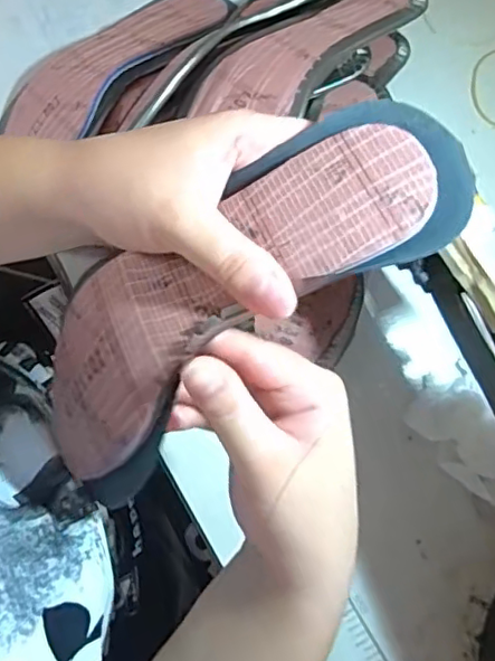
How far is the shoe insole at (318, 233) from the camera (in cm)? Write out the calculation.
Edge pixels: (52, 433), (438, 121)
Real size ≈ 22.1 cm
Apparent size = sqrt((438 - 52)^2 + (433 - 121)^2) = 496 px
Focal length ≈ 640 px
Distance from the camera = focal length * real size / apparent size = 640 * 22.1 / 496 = 28.5 cm
